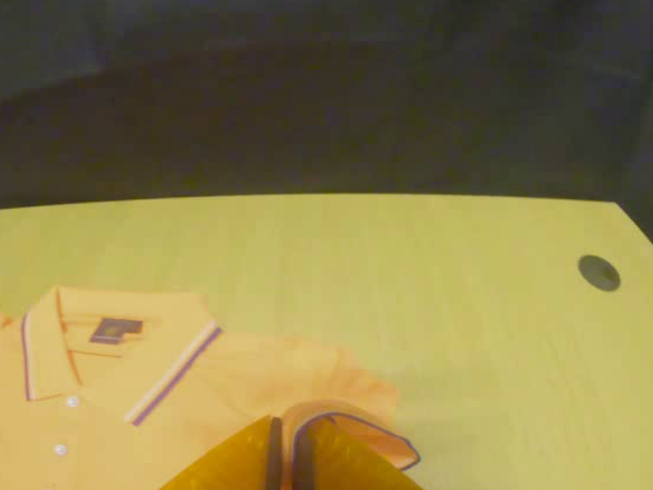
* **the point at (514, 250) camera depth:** 360 millimeters
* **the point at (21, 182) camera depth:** 408 millimeters
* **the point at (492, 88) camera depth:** 348 millimeters
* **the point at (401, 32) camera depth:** 309 millimeters
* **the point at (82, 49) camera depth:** 292 millimeters
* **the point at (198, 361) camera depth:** 244 millimeters
